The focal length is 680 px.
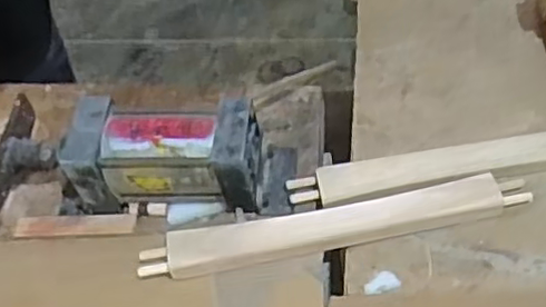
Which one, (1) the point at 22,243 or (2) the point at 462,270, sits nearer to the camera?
(2) the point at 462,270

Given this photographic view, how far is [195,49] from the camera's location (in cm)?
204.8

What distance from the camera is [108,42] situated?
207.0 cm

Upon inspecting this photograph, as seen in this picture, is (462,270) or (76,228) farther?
(76,228)

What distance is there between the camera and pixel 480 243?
72.4 centimetres

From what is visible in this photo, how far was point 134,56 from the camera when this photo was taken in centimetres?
206.1

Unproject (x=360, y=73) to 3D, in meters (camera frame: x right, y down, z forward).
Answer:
(0.116, -0.103, 0.893)

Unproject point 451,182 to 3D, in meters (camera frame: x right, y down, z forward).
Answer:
(0.203, 0.032, 0.748)

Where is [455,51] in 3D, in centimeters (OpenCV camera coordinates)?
(24.7, -13.9, 90.5)

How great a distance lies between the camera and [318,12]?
211.0 cm

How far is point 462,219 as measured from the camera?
2.408 ft

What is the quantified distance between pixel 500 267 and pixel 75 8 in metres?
1.76

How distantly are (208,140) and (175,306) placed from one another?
17.3 centimetres

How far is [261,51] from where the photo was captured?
200.3 centimetres

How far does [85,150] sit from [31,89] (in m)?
0.22

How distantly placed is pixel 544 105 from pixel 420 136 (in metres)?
0.17

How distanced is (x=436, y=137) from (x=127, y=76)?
1341 millimetres

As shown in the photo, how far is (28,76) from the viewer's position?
1.01 m

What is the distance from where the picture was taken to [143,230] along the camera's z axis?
0.78 m

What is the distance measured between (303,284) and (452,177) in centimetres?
20.8
